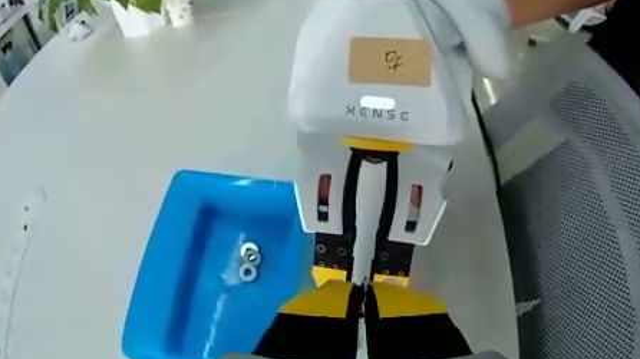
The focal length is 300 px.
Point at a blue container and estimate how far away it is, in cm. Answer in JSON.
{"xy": [193, 313], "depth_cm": 19.6}
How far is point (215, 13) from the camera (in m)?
0.528
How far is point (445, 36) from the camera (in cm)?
9.6
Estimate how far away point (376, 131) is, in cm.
9.3
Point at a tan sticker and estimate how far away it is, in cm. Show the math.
Position in the image: (378, 59)
Endpoints: (349, 60), (431, 62)
Span in the image = sqrt((431 - 349)^2 + (62 - 60)^2) = 82 px
True span: about 2.5 cm
Depth = focal length * true span / span in the image = 300 * 2.5 / 82 = 9.1 cm
